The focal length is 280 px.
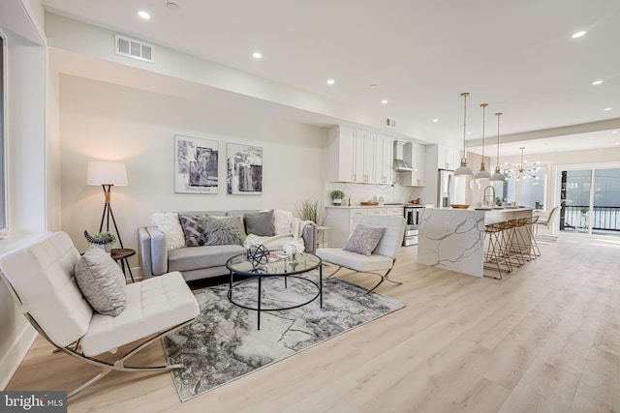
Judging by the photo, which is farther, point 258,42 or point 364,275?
point 364,275

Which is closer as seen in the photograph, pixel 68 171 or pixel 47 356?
pixel 47 356

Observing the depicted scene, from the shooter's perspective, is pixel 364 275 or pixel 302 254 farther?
pixel 364 275

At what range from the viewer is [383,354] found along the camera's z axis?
2.05 meters

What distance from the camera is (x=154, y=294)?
6.72 ft

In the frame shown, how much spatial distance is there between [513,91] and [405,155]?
9.77ft

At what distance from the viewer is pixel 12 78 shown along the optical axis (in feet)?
7.52

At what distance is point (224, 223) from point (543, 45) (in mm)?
4260

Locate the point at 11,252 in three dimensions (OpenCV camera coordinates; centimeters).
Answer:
(-148, 23, 136)

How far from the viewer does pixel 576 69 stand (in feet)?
11.3

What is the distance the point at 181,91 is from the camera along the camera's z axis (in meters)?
3.67

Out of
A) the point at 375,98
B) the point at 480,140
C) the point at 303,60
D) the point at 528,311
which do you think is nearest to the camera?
the point at 528,311

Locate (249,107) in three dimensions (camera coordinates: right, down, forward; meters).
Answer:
(-0.96, -1.57, 4.37)

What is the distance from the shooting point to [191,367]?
6.15 feet

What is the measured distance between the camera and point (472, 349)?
213 cm

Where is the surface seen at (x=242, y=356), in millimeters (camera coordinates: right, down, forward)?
(-489, 1091, 2002)

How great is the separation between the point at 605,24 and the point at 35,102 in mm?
5201

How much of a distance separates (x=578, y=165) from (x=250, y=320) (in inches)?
413

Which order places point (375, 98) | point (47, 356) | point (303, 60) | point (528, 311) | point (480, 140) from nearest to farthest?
1. point (47, 356)
2. point (528, 311)
3. point (303, 60)
4. point (375, 98)
5. point (480, 140)

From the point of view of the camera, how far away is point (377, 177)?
6.20 meters

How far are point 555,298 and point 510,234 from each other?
2.67 m

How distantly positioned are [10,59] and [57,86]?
2.95ft

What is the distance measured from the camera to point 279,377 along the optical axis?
1.80 m
